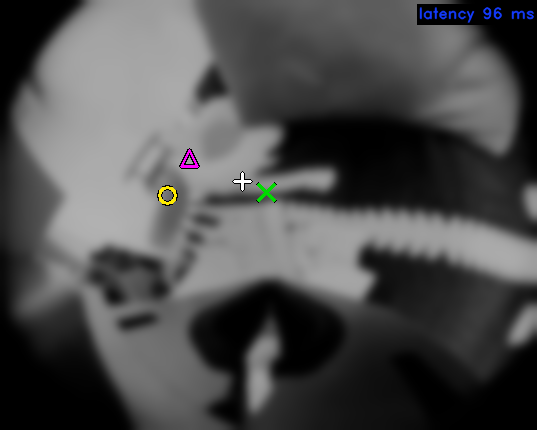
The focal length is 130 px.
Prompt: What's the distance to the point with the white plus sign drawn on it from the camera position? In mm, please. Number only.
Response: 309

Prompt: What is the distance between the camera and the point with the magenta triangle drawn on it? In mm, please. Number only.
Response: 359

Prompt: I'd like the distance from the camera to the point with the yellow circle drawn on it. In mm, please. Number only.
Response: 603

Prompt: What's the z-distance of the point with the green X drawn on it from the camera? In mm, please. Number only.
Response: 255

